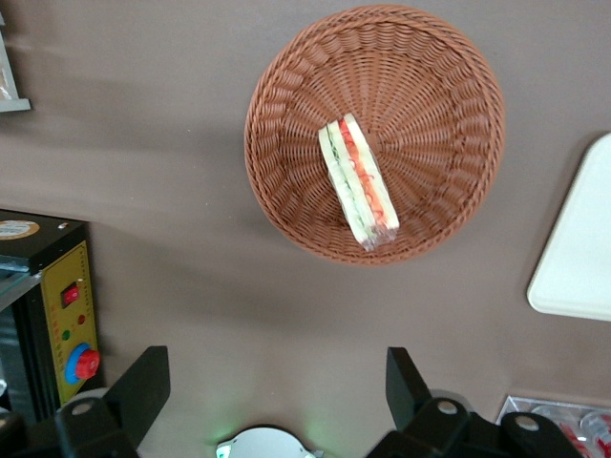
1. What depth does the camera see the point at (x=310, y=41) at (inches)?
About 14.8 in.
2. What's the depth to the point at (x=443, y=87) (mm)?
About 433 mm.
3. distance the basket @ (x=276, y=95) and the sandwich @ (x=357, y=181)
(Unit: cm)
About 13.5 cm.
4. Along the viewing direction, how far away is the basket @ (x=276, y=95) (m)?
About 0.418 m.
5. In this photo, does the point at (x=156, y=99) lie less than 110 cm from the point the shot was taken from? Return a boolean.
True
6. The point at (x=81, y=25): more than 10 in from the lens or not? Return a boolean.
True
